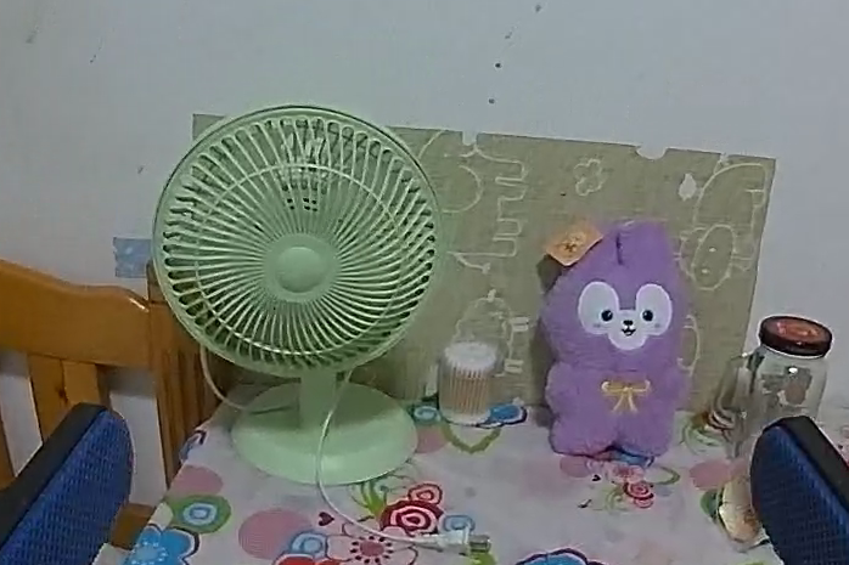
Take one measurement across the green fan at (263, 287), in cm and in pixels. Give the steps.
Real span ≈ 20.2 cm
Edge pixels: (157, 274), (418, 308)
Span in pixels = √((418 − 157)² + (308 − 274)²) = 263 px
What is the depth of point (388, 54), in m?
0.71
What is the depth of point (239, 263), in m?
0.52
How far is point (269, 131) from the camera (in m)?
0.51
